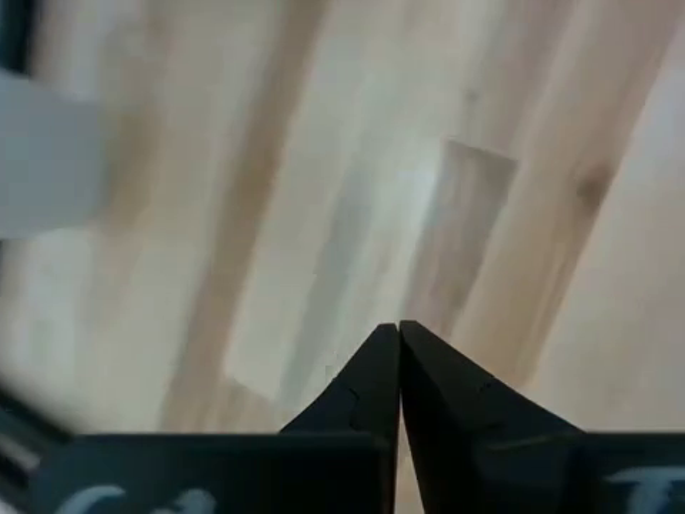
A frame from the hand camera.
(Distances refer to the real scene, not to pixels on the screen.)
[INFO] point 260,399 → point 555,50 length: 256 mm
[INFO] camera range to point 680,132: 203 mm
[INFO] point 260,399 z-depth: 294 mm
